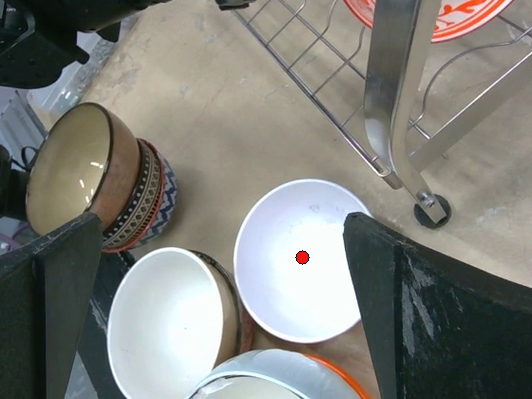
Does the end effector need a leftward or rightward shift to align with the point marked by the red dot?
My answer: right.

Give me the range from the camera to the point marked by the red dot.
Maybe 333 mm.

